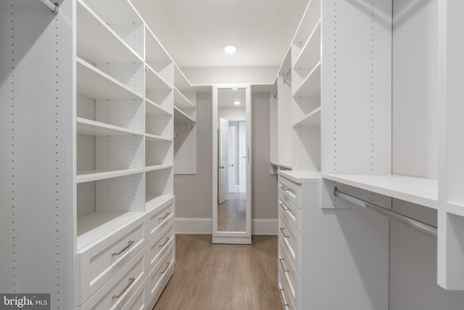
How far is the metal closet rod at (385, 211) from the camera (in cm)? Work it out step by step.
Edges: (334, 191), (437, 233)
Physical span ≈ 40.0 cm
Span in the image = sqrt((437 - 334)^2 + (233 - 191)^2) = 111 px
Focal length ≈ 230 px
Distance from the camera = focal length * physical span / span in the image = 230 * 40.0 / 111 = 82.9 cm
